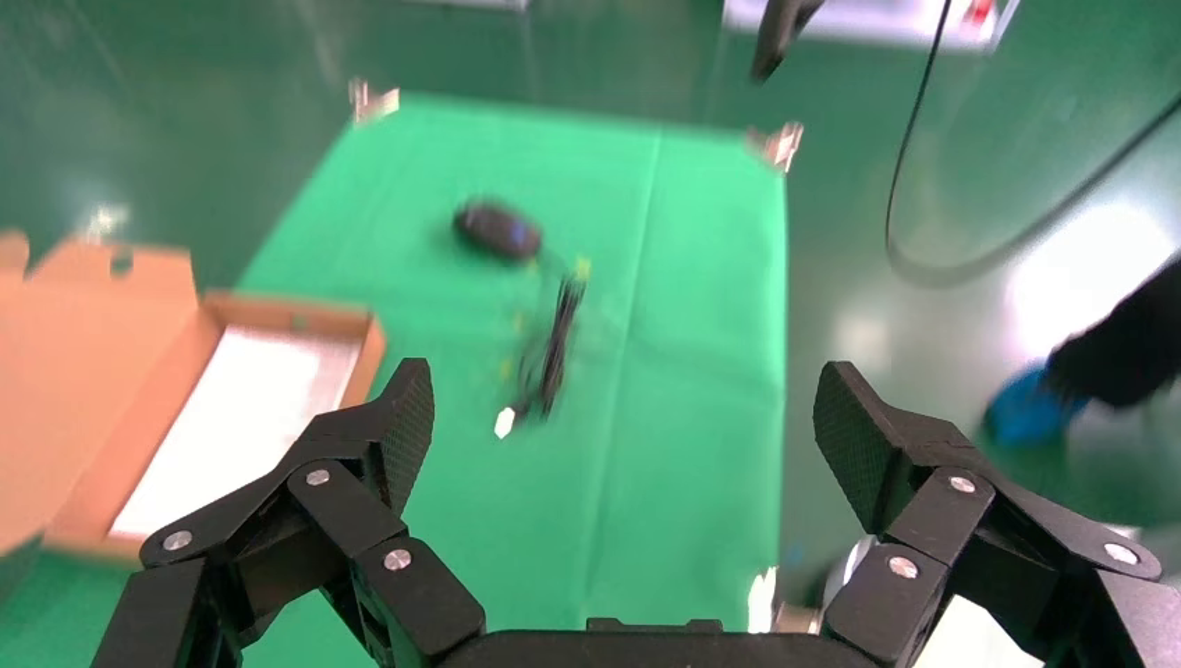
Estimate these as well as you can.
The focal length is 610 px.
### How wide is the mouse where the fingers would close on it? Tell me briefly.
Somewhere near 5.6 cm.

### what depth is the mouse at
Tell me briefly.
Depth: 66.3 cm.

### What is the length of the mouse at its widest or tallest, whichever is longer? Tell me briefly.
It comes to about 10.2 cm.

